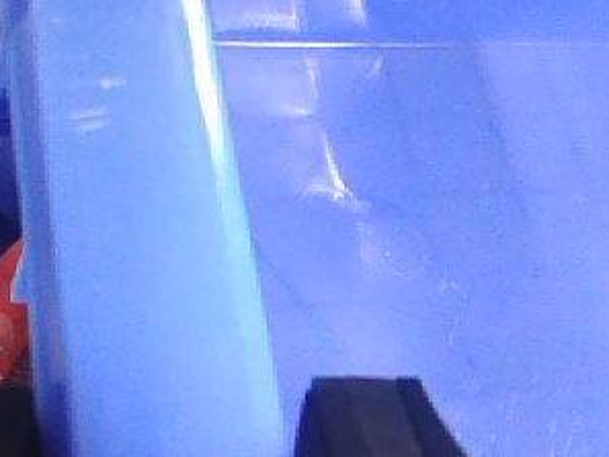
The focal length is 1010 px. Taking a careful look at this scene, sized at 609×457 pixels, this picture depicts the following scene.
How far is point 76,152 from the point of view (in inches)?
3.99

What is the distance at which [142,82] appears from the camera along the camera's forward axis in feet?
0.35

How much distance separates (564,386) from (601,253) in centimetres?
4.9

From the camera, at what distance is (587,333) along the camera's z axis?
32.9cm

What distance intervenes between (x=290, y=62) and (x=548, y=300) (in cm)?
10.9

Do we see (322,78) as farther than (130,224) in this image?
Yes

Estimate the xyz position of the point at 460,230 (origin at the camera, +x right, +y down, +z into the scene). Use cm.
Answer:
(4.8, 0.0, 32.9)

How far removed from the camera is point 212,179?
0.10 metres

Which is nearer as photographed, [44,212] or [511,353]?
[44,212]

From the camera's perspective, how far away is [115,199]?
0.329 ft

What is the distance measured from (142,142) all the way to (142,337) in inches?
0.82

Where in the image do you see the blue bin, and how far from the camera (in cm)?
[140, 175], 10.2 cm

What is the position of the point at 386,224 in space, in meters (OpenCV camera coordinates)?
(0.025, -0.001, 0.320)

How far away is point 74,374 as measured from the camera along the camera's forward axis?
0.302 ft

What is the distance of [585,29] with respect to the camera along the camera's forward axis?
36.4 cm

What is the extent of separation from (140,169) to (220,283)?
0.01 metres

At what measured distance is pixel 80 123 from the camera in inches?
4.05
